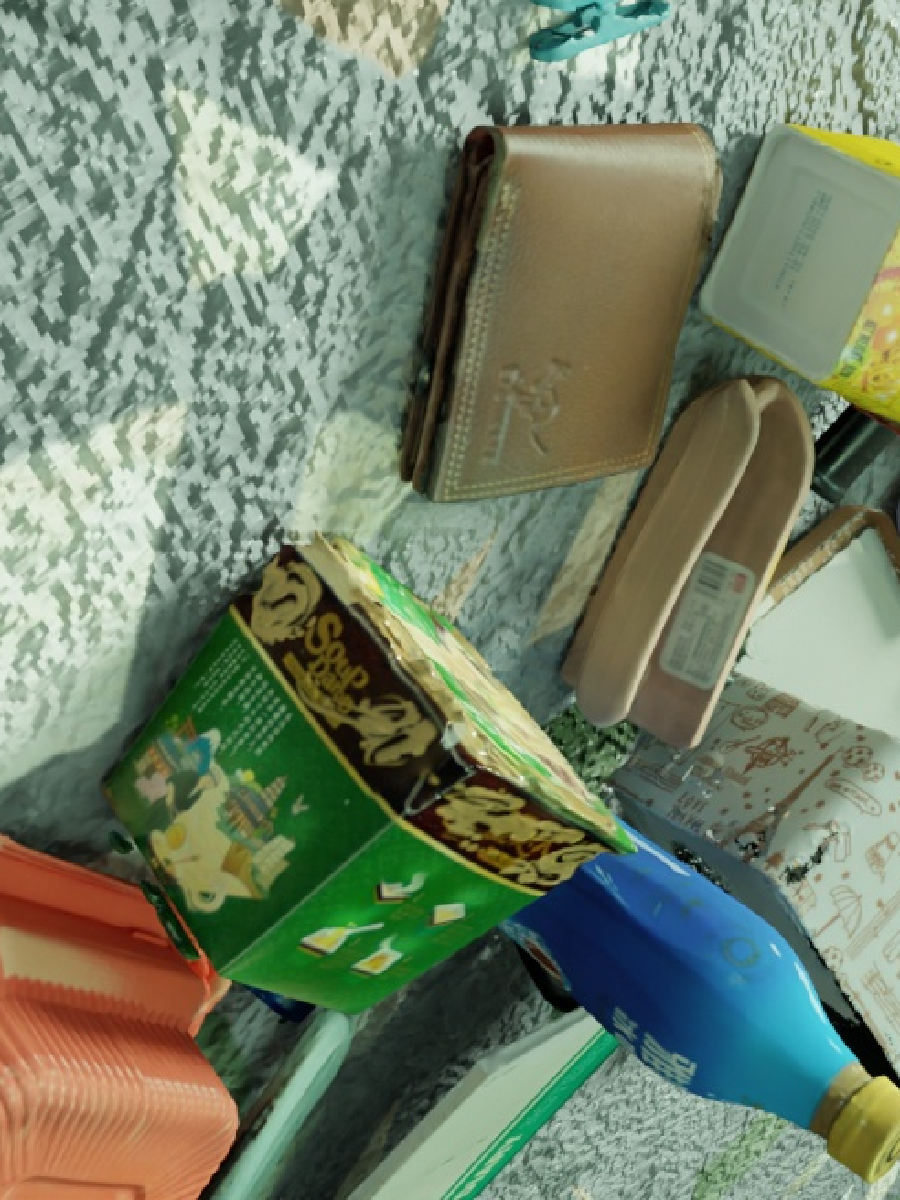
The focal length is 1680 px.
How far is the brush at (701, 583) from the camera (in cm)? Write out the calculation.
Edges: (763, 375), (611, 725)
Physical size across the view ~ 14.6 cm
Apparent size = sqrt((763 - 611)**2 + (725 - 375)**2) = 382 px
Distance = focal length * physical size / apparent size = 1680 * 14.6 / 382 = 64.2 cm
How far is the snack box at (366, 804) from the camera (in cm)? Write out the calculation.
Edges: (221, 615), (487, 932)
Physical size across the view ~ 12.8 cm
Apparent size = sqrt((487 - 221)**2 + (932 - 615)**2) = 414 px
Distance = focal length * physical size / apparent size = 1680 * 12.8 / 414 = 51.9 cm
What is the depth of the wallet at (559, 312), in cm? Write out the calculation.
Edges: (595, 125), (516, 495)
Physical size across the view ~ 12.1 cm
Apparent size = sqrt((595 - 516)**2 + (495 - 125)**2) = 378 px
Distance = focal length * physical size / apparent size = 1680 * 12.1 / 378 = 53.8 cm
